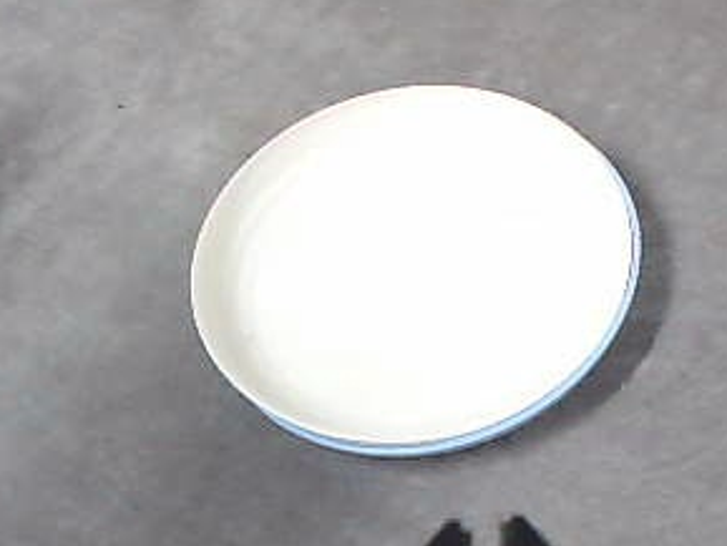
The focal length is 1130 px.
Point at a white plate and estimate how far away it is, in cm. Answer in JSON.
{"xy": [418, 262], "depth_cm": 53.5}
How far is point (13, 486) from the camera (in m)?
0.518
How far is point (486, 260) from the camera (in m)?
0.526
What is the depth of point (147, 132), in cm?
64.0
